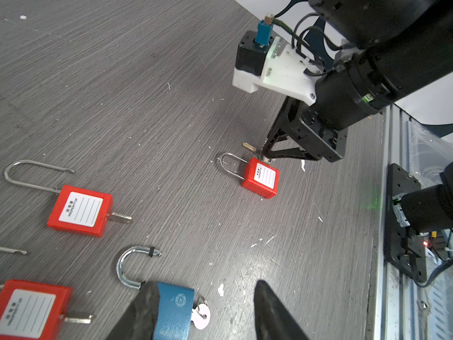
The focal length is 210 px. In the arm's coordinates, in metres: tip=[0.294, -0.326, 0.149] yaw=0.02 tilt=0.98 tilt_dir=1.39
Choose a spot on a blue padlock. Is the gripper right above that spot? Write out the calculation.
Blue padlock: at (177, 313)
Where the gripper would land: (166, 294)
Gap right in the picture ≈ 0.011 m
Gap up in the picture ≈ -0.014 m
Picture right, in the arm's axes = (cos(yaw), sin(yaw)) = (cos(0.02), sin(0.02)) = (1.000, 0.020)
Picture up, in the arm's axes = (-sin(yaw), cos(yaw)) = (-0.020, 1.000)
Move = gap right × picture right + gap up × picture up = 0.011 × (1.000, 0.020) + (-0.014) × (-0.020, 1.000) = (0.011, -0.014) m
New position = tip + move = (0.294, -0.326) + (0.011, -0.014) = (0.305, -0.340) m
Distance to move = √(0.011² + (-0.014)²) = 0.018 m
Lined up (within 0.02 m)? 0.018 < 0.02, so yes
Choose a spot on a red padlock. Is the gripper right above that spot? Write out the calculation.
Red padlock: at (80, 214)
Where the gripper would land: (166, 294)
Gap right in the picture ≈ -0.087 m
Gap up in the picture ≈ 0.064 m
Picture right, in the arm's axes = (cos(yaw), sin(yaw)) = (cos(0.02), sin(0.02)) = (1.000, 0.020)
Picture up, in the arm's axes = (-sin(yaw), cos(yaw)) = (-0.020, 1.000)
Move = gap right × picture right + gap up × picture up = -0.087 × (1.000, 0.020) + 0.064 × (-0.020, 1.000) = (-0.088, 0.062) m
New position = tip + move = (0.294, -0.326) + (-0.088, 0.062) = (0.206, -0.264) m
Distance to move = √((-0.088)² + 0.062²) = 0.108 m
Lined up (within 0.02 m)? 0.108 ≥ 0.02, so no
